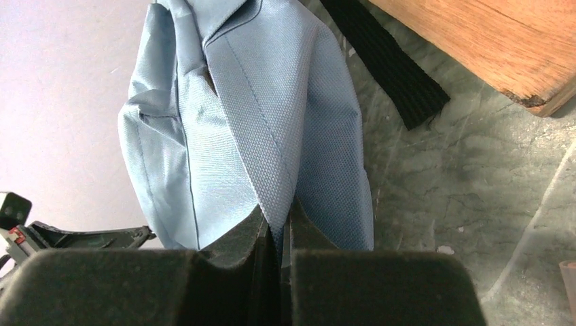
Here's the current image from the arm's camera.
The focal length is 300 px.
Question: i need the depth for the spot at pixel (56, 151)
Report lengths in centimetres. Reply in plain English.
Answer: About 58.5 cm from the camera.

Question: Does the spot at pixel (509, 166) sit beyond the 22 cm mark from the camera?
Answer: no

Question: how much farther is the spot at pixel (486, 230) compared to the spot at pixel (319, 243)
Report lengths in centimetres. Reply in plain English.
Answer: Around 4.8 cm deeper.

